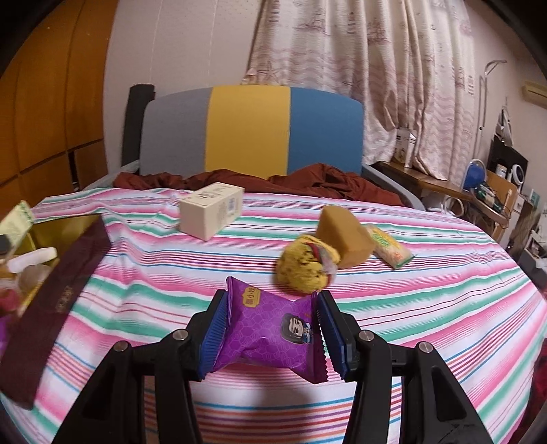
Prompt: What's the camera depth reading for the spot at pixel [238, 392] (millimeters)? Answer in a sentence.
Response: It's 119 millimeters away.

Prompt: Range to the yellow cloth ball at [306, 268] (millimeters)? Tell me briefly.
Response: 187 millimeters.

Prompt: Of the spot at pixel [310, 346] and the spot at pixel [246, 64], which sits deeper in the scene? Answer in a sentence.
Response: The spot at pixel [246, 64] is the more distant one.

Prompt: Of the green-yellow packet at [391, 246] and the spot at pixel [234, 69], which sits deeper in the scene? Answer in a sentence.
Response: The more distant is the spot at pixel [234, 69].

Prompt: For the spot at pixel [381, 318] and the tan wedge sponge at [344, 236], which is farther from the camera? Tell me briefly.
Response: The tan wedge sponge at [344, 236], by depth.

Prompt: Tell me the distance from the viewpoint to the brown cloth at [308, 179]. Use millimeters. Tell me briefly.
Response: Looks like 572 millimeters.

